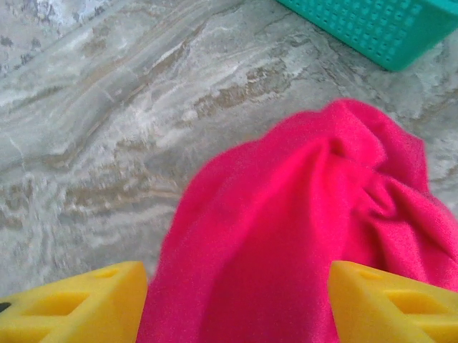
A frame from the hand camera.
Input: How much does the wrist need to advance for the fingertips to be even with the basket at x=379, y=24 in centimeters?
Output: Around 24.2 cm to go.
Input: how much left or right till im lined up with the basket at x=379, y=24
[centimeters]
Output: That's 14.1 cm right.
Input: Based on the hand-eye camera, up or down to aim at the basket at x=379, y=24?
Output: That's a move up.
